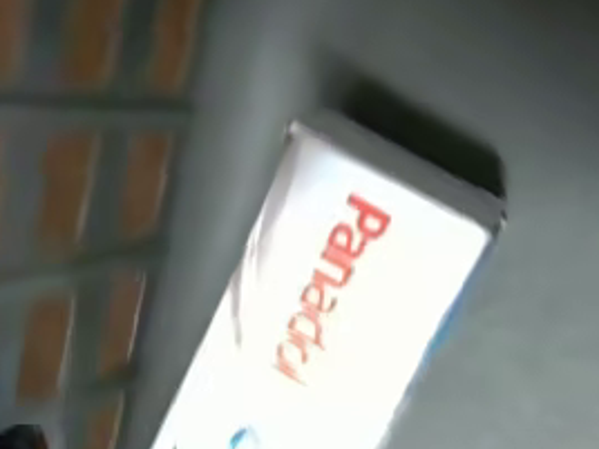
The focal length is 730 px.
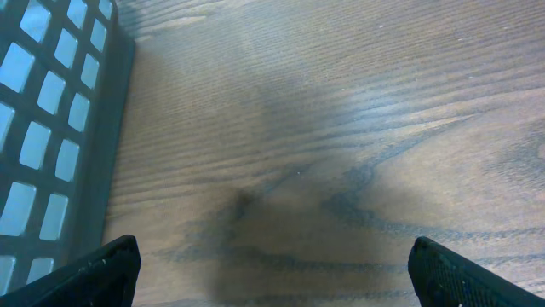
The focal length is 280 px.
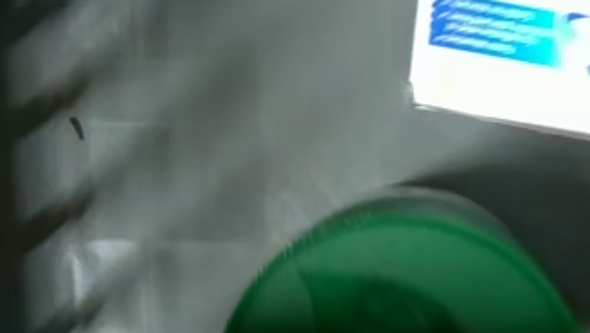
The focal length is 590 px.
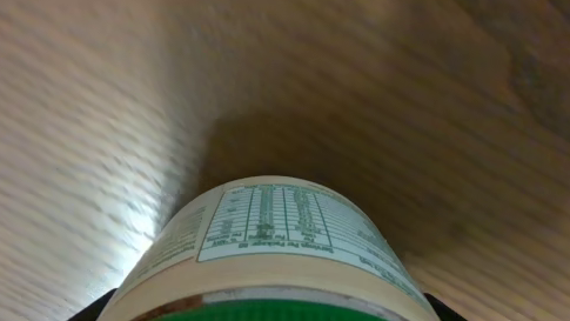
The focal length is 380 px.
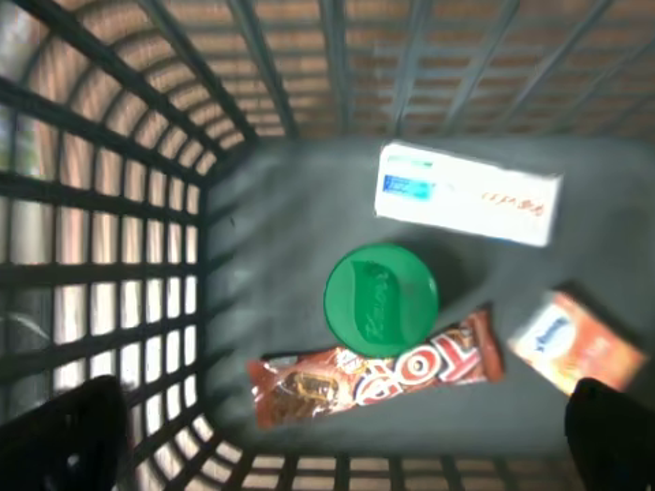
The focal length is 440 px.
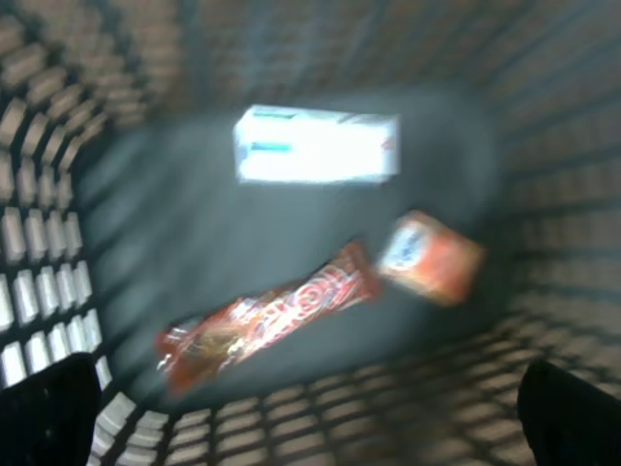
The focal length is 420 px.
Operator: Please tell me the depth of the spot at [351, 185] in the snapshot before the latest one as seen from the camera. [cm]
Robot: Close to 33.7 centimeters.
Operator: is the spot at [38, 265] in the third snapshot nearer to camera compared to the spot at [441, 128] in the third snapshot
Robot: no
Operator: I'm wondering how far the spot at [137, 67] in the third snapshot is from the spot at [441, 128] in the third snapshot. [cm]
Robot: About 9.8 centimeters.
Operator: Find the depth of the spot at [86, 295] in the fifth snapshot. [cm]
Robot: Estimated at 21.5 centimeters.
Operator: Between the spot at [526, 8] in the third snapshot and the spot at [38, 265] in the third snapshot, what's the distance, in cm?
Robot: 17.2 centimeters
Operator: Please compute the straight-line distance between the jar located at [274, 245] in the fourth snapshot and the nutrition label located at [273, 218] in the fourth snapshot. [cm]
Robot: It's about 1.1 centimeters.
